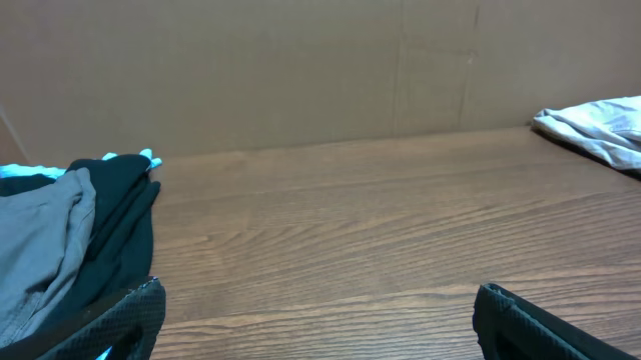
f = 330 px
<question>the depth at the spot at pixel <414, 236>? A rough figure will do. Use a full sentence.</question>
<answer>The estimated depth of the spot at pixel <414, 236> from the camera is 38 centimetres.</answer>
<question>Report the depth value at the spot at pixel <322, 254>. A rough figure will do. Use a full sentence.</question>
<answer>The distance between the lens and the spot at pixel <322, 254> is 36 centimetres.</answer>
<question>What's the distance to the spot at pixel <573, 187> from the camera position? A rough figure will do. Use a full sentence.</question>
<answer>The distance from the camera to the spot at pixel <573, 187> is 46 centimetres.</answer>
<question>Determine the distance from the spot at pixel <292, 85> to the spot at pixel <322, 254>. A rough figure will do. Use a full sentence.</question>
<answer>The distance of the spot at pixel <292, 85> from the spot at pixel <322, 254> is about 33 centimetres.</answer>
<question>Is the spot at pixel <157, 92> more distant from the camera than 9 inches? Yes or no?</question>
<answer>Yes.</answer>
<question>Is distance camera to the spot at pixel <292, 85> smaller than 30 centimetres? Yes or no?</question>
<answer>No.</answer>
